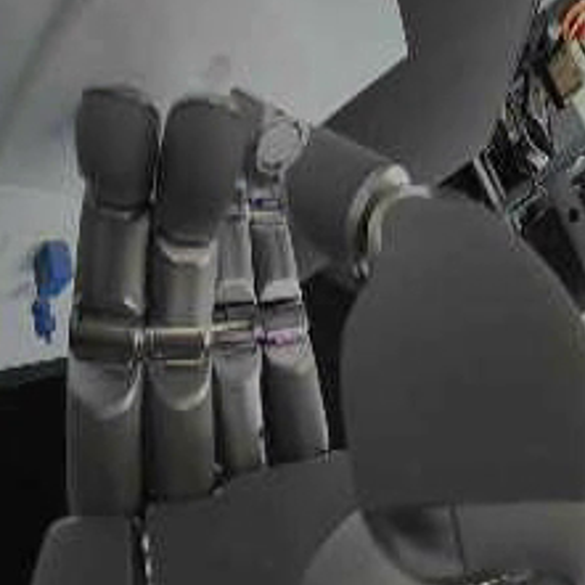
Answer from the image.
Input: When you look at this picture and think about how far things are from the camera, which would you say is nearer, the spot at pixel x=35, y=56 or the spot at pixel x=165, y=48?
Output: the spot at pixel x=35, y=56
Input: How far back from the lens is the spot at pixel x=411, y=30? A rough figure will do. Spell it out.
Output: eighteen centimetres
Input: Give the depth of the spot at pixel x=54, y=117 relative to the camera. A rough figure will do. Spell it out.
Output: eleven centimetres
Input: Which one is more distant from the lens: the spot at pixel x=48, y=276 or the spot at pixel x=305, y=112?
Output: the spot at pixel x=305, y=112
Input: Range to the spot at pixel x=398, y=48? A rough figure will do. Spell it out.
Output: eighteen centimetres
